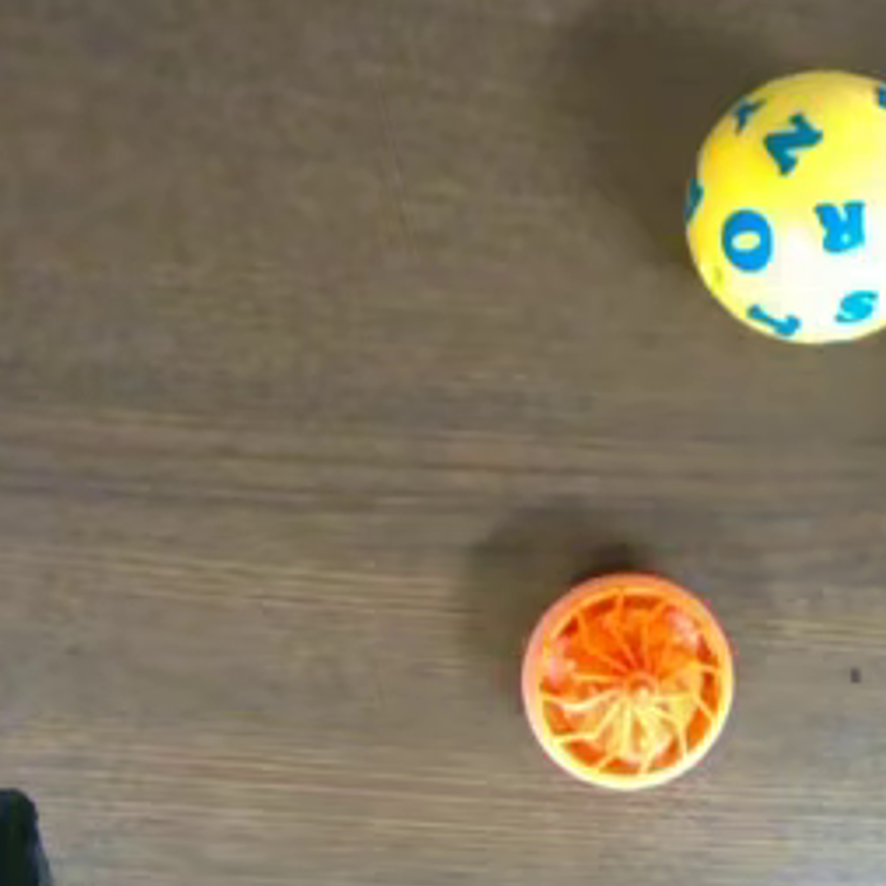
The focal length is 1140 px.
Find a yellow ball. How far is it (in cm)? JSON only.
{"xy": [821, 201], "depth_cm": 25.3}
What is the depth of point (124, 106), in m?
0.29
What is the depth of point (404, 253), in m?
0.30
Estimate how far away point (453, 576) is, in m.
0.30
